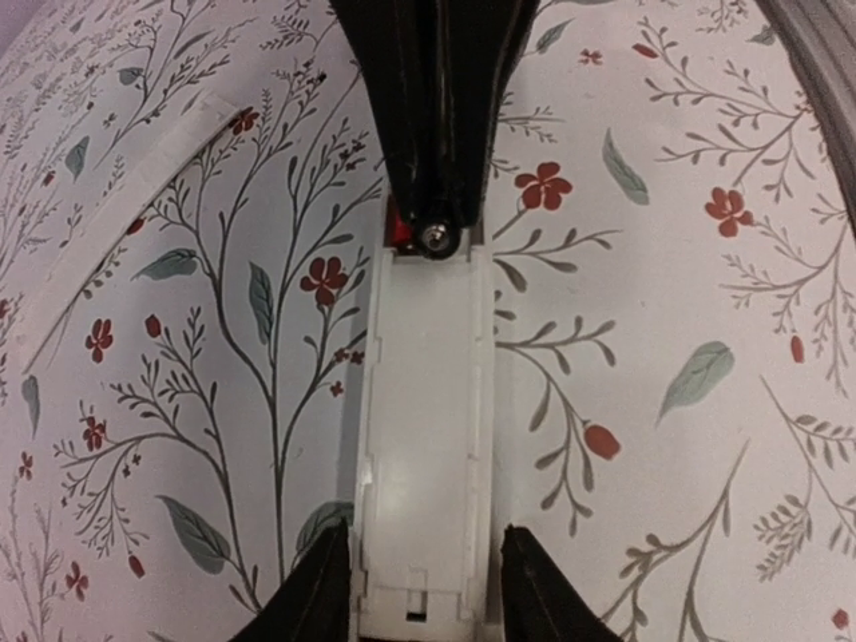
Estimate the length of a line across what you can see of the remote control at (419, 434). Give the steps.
Actual size ≈ 2.7 cm
Endpoints: (363, 432), (493, 437)
Apparent size = sqrt((493 - 363)^2 + (437 - 432)^2) = 130 px
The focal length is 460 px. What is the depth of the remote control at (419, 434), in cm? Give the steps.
Depth = focal length * actual size / apparent size = 460 * 2.7 / 130 = 9.6 cm
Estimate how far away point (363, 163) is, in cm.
14.8
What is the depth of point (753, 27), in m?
0.15
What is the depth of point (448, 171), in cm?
8.5
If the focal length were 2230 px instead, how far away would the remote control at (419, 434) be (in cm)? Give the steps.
Depth = focal length * actual size / apparent size = 2230 * 2.7 / 130 = 46.3 cm
